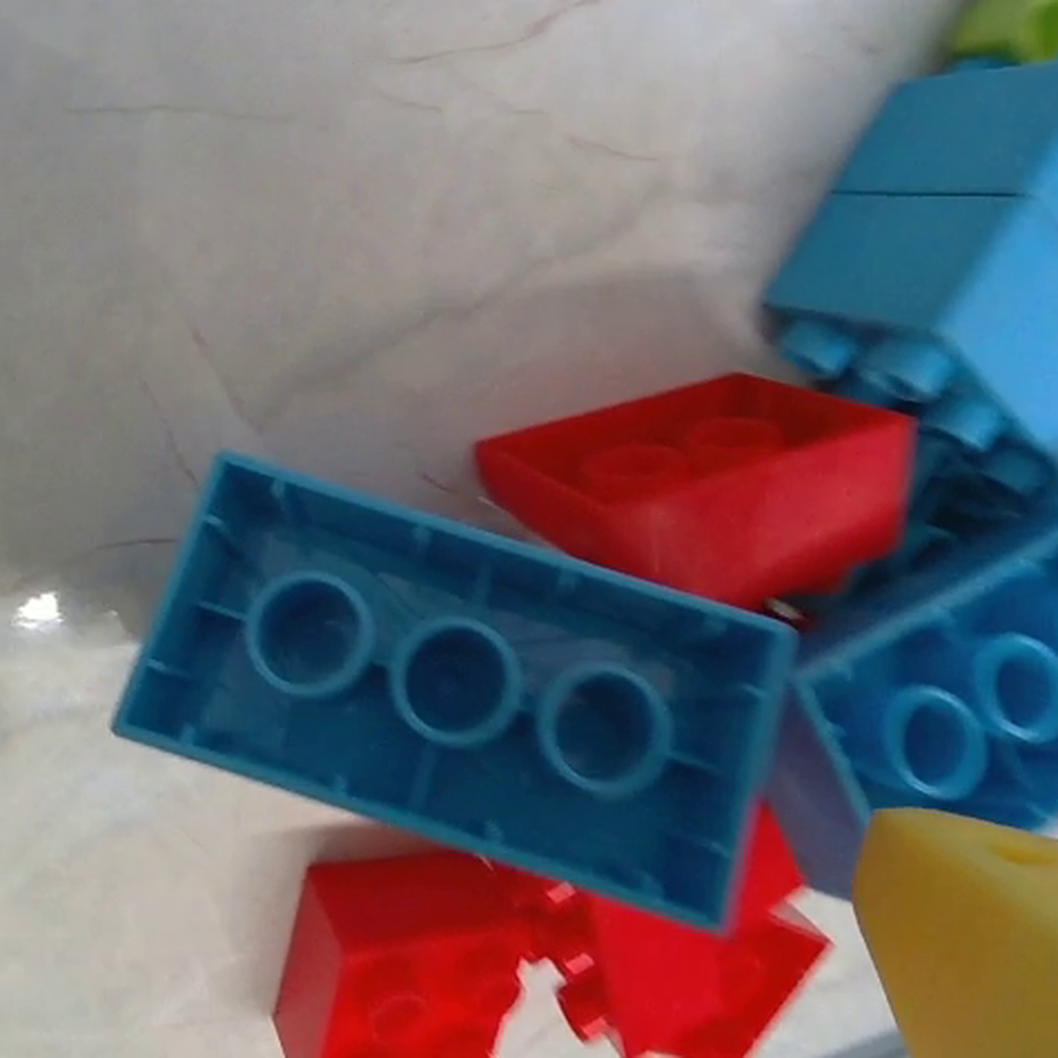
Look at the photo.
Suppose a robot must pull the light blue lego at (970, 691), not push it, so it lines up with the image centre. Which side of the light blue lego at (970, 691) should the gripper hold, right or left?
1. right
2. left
2
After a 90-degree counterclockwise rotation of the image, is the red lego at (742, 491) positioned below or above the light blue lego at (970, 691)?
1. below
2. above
1
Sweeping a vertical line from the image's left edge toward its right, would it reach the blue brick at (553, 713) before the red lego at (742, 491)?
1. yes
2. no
1
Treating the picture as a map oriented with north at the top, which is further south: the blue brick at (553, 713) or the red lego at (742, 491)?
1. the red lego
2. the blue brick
2
